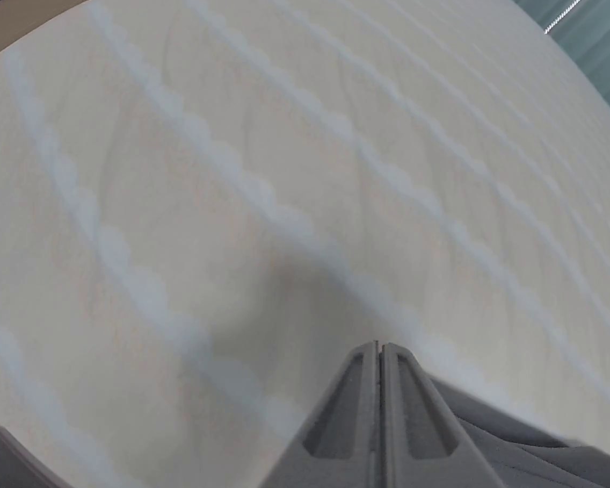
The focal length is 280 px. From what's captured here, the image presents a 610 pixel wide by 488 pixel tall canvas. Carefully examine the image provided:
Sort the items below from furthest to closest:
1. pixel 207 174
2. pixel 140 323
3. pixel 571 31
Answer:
pixel 571 31 > pixel 207 174 > pixel 140 323

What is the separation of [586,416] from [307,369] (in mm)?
267

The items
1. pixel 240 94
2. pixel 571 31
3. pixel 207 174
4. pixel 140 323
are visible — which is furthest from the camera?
pixel 571 31

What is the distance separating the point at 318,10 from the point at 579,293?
39.7cm

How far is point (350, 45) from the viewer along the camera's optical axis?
0.723 feet

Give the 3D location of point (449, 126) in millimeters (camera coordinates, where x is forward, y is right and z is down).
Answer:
(213, 127, -106)

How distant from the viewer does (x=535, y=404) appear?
14.8 centimetres

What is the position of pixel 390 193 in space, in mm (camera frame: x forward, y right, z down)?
(175, 55, -33)

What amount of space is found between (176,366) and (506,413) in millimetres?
197

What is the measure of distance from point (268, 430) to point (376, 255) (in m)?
0.107

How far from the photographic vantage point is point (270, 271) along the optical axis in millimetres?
145

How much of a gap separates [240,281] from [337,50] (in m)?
0.211

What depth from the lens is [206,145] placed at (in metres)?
0.162

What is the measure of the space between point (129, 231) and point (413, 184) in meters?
0.175

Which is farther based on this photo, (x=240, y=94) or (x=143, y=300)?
(x=240, y=94)

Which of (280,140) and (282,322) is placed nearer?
(282,322)

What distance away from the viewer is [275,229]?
153mm

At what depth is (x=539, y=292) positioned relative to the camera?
0.579ft

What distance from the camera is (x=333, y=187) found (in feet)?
0.552

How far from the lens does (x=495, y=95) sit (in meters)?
0.256

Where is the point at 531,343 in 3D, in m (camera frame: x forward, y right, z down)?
(0.162, 0.165, 0.083)

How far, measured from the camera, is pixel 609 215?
9.83 inches

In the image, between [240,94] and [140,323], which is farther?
[240,94]
